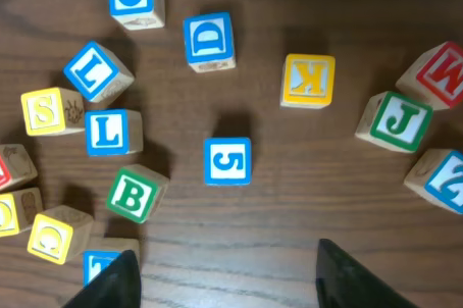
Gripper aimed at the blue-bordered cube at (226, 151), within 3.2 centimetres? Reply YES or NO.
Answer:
YES
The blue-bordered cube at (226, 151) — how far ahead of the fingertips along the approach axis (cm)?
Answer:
12.4 centimetres
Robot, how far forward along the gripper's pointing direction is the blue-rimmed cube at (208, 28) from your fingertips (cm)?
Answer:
15.5 centimetres
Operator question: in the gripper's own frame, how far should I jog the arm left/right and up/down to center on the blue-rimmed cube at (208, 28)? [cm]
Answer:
0.7 centimetres left, then 5.6 centimetres up
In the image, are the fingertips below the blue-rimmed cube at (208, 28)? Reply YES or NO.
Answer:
YES
